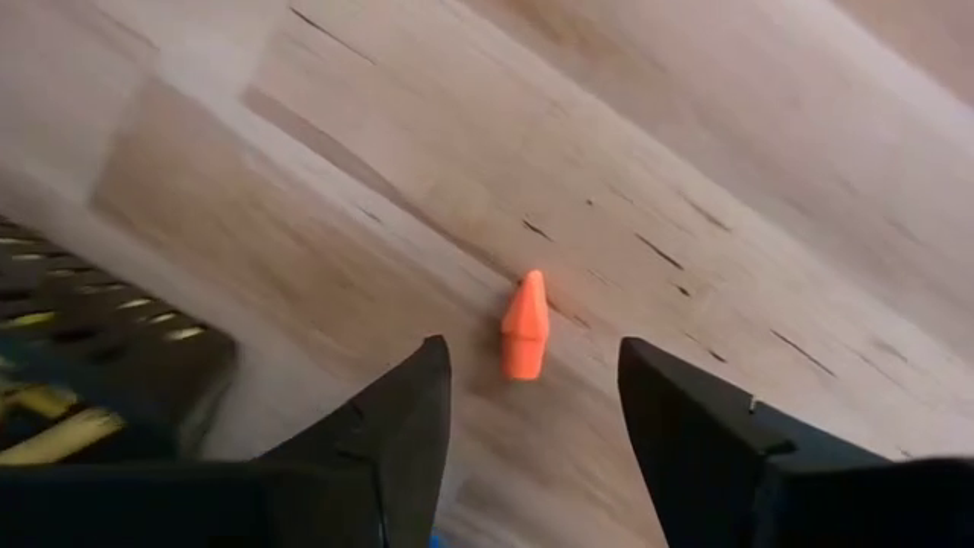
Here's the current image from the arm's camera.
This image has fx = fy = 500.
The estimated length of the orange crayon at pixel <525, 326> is 2.5 cm.
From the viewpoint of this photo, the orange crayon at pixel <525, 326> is 11.8 cm away.
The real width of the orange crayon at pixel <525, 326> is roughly 1.1 cm.
